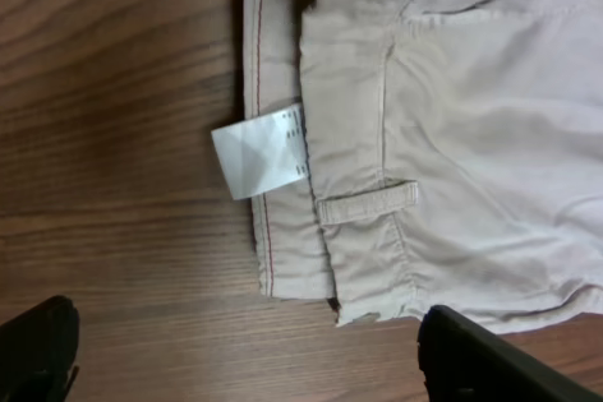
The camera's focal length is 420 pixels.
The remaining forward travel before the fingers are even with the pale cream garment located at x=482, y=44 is 5.5 inches.
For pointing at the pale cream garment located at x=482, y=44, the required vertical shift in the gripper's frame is up.
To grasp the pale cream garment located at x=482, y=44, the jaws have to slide right.
